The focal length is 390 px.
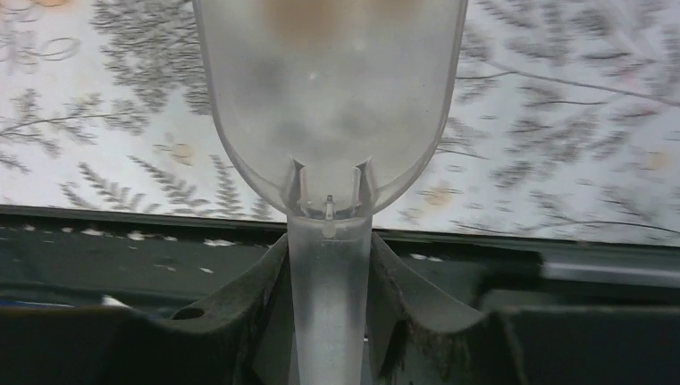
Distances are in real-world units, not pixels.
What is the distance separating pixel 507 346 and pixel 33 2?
216mm

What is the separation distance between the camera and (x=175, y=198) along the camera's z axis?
202 mm

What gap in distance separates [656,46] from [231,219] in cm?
20.4

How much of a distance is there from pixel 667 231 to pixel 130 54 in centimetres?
27.0

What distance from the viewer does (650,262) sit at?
201 millimetres

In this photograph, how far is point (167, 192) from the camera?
0.201m

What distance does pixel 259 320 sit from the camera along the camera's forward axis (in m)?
0.072

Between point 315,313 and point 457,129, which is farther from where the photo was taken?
point 457,129

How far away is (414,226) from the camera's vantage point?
201 mm

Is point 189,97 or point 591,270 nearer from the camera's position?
point 189,97

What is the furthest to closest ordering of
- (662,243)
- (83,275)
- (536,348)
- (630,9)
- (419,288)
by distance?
(83,275) → (662,243) → (630,9) → (419,288) → (536,348)

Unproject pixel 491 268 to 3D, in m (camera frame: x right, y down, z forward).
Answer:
(0.082, 0.041, 0.209)

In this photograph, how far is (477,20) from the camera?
6.12 inches

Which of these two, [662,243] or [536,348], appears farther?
[662,243]

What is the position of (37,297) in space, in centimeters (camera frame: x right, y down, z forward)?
(-19.5, 6.7, 24.2)

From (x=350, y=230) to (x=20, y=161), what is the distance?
0.635 ft

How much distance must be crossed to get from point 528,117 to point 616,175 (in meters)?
0.053

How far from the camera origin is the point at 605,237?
0.646ft

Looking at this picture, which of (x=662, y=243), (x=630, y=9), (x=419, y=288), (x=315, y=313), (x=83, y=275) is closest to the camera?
(x=419, y=288)

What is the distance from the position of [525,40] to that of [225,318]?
0.510 ft

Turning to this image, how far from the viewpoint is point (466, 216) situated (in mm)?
196

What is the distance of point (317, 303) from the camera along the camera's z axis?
0.123 m

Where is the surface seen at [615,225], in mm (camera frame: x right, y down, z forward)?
(137, 16, 193)
